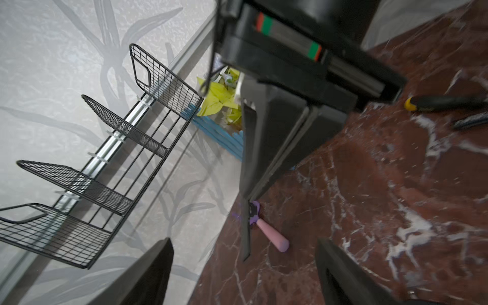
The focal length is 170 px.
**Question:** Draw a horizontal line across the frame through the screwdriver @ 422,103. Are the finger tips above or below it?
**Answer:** below

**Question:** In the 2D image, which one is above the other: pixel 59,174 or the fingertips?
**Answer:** pixel 59,174

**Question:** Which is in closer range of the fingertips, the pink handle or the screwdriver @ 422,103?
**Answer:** pink handle

